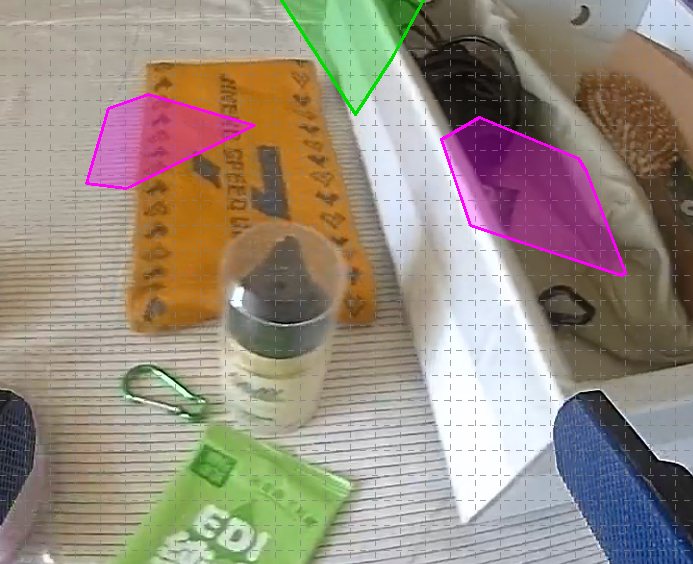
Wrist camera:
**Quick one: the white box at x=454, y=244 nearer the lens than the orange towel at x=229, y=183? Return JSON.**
{"answer": true}

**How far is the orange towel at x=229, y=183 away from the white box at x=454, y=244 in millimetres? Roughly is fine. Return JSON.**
{"answer_mm": 169}

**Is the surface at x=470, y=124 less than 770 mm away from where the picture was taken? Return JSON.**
{"answer": true}

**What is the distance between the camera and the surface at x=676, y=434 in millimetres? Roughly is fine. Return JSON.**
{"answer_mm": 226}

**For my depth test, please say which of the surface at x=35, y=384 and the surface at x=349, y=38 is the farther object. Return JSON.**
{"answer": "surface at x=349, y=38"}

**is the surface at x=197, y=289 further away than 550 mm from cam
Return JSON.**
{"answer": false}

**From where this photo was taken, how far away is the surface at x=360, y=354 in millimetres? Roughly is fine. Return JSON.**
{"answer_mm": 322}

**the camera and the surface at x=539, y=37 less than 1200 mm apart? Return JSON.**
{"answer": true}

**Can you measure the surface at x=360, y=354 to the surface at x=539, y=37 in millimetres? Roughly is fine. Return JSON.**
{"answer_mm": 340}

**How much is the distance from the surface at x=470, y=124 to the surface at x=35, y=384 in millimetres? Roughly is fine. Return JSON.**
{"answer_mm": 279}

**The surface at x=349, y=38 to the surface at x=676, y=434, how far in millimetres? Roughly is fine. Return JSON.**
{"answer_mm": 320}

